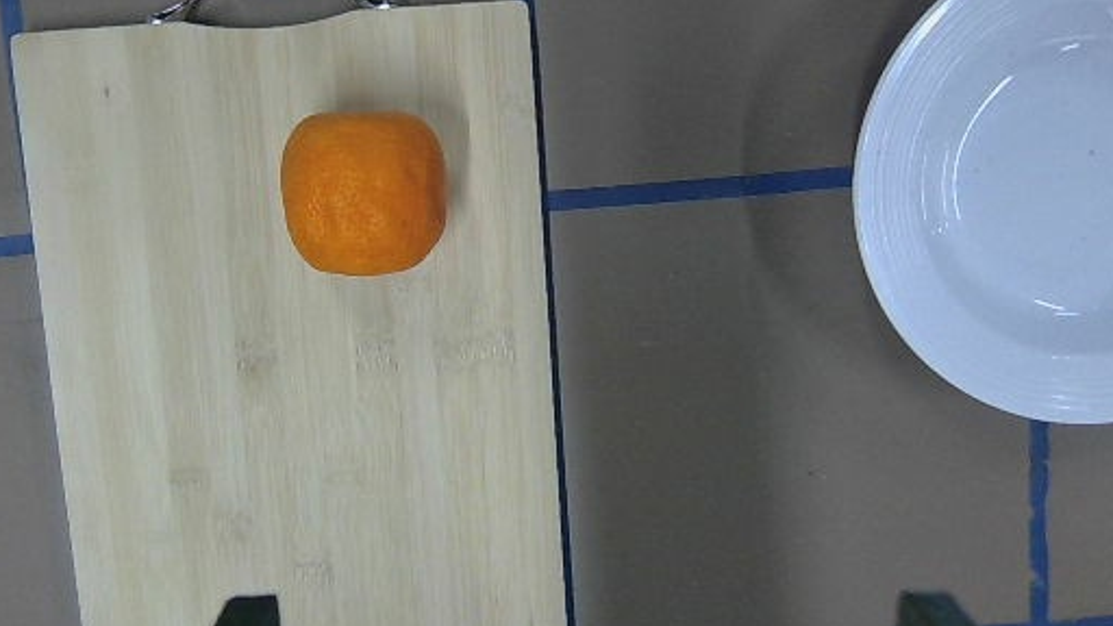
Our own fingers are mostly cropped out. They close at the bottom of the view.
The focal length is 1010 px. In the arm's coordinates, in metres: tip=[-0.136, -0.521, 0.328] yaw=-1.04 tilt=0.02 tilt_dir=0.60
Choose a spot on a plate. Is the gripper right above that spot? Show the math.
Plate: pixel (1024, 168)
Spot straight below the gripper: (534, 319)
Offset right in the image ≈ 0.232 m
Offset up in the image ≈ 0.068 m
Image right, in the arm's axes = (cos(yaw), sin(yaw)) = (cos(-1.04), sin(-1.04)) = (0.506, -0.862)
Image up, in the arm's axes = (-sin(yaw), cos(yaw)) = (0.862, 0.506)
Move = offset right * image right + offset up * image up = 0.232 * (0.506, -0.862) + 0.068 * (0.862, 0.506) = (0.176, -0.166) m
New position = tip + move = (-0.136, -0.521) + (0.176, -0.166) = (0.040, -0.687) m
Distance to move = sqrt(0.176^2 + (-0.166)^2) = 0.242 m
Lined up (within 0.02 m)? 0.242 >= 0.02, so no
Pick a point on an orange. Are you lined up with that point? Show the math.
Orange: pixel (361, 177)
Spot straight below the gripper: (534, 319)
Offset right in the image ≈ -0.069 m
Offset up in the image ≈ 0.070 m
Image right, in the arm's axes = (cos(yaw), sin(yaw)) = (cos(-1.04), sin(-1.04)) = (0.506, -0.862)
Image up, in the arm's axes = (-sin(yaw), cos(yaw)) = (0.862, 0.506)
Move = offset right * image right + offset up * image up = -0.069 * (0.506, -0.862) + 0.070 * (0.862, 0.506) = (0.025, 0.095) m
New position = tip + move = (-0.136, -0.521) + (0.025, 0.095) = (-0.111, -0.426) m
Distance to move = sqrt(0.025^2 + 0.095^2) = 0.098 m
Lined up (within 0.02 m)? 0.098 >= 0.02, so no
